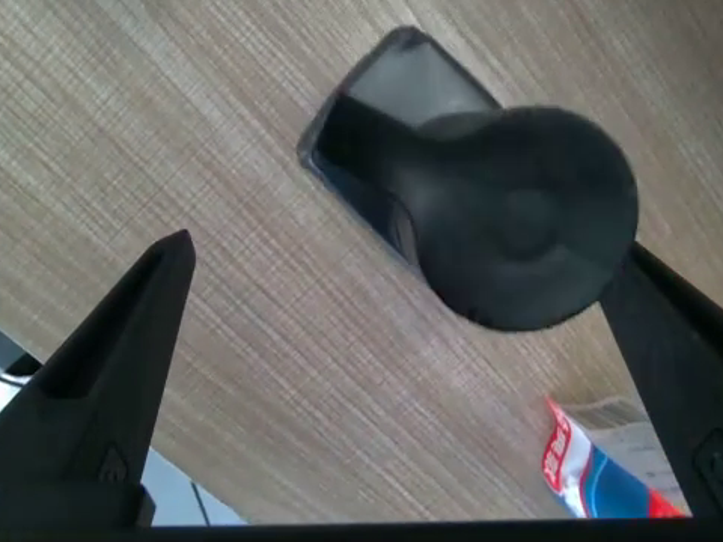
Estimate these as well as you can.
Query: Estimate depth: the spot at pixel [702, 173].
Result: roughly 198 mm
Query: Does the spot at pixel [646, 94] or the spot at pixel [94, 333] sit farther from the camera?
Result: the spot at pixel [646, 94]
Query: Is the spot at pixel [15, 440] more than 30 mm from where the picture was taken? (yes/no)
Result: yes
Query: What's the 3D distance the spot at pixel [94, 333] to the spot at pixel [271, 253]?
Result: roughly 105 mm
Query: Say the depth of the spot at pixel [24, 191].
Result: roughly 174 mm
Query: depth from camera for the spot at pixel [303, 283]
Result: roughly 194 mm
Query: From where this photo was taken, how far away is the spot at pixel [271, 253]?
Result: roughly 190 mm
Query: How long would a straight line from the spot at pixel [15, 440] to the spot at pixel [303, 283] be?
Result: roughly 131 mm
